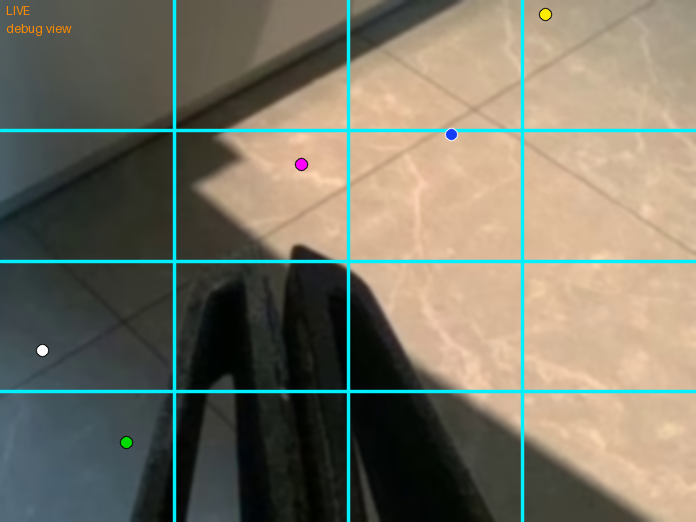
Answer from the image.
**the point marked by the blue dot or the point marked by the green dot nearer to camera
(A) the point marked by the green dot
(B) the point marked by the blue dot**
A

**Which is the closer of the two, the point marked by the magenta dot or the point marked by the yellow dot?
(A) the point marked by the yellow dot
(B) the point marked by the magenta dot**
B

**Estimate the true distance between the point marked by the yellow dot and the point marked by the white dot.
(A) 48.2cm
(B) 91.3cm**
B

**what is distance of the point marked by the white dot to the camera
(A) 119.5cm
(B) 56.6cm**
A

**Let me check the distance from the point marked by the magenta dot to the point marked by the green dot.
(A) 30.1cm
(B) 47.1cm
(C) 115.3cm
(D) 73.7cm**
B

